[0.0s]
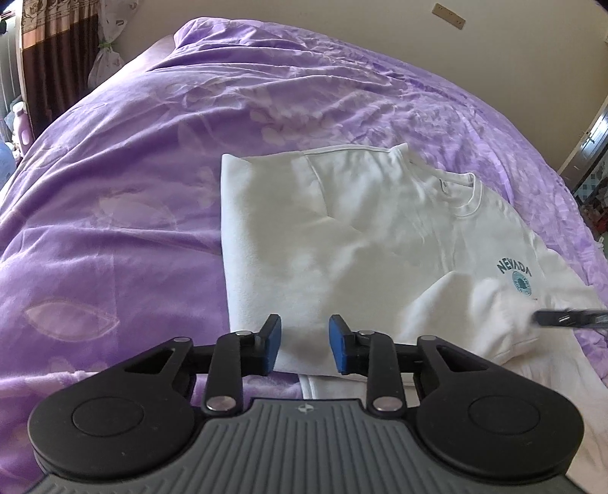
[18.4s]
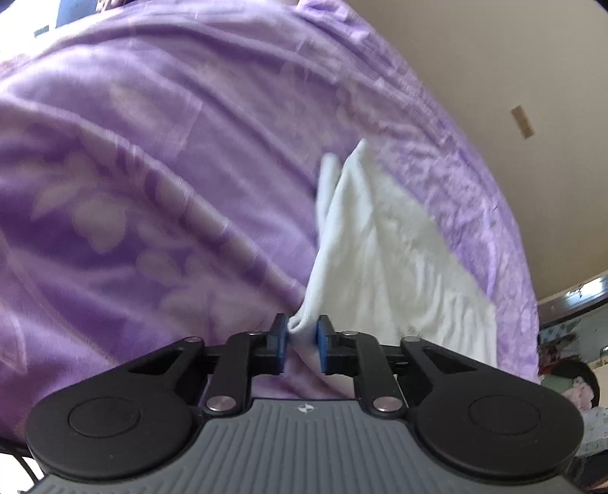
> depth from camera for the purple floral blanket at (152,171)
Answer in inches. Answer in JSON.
{"answer_in": 5.3}
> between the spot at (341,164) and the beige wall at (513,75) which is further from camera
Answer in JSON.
{"answer": "beige wall at (513,75)"}
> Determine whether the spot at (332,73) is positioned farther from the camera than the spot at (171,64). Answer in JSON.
{"answer": true}
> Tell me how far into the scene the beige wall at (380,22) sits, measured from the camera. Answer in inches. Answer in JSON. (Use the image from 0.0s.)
{"answer_in": 48.4}
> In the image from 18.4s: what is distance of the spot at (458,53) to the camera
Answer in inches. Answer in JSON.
{"answer_in": 47.0}
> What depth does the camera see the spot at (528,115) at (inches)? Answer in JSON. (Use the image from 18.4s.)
{"answer_in": 49.6}
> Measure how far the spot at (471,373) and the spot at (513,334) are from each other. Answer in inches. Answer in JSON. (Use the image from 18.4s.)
{"answer_in": 30.9}
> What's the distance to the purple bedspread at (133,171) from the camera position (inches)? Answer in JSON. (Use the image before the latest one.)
{"answer_in": 8.7}
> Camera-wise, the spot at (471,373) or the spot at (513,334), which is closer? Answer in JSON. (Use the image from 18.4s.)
{"answer": "spot at (471,373)"}
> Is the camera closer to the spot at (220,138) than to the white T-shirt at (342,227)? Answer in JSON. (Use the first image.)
{"answer": false}
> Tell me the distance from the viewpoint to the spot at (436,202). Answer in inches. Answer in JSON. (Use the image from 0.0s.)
{"answer_in": 14.6}
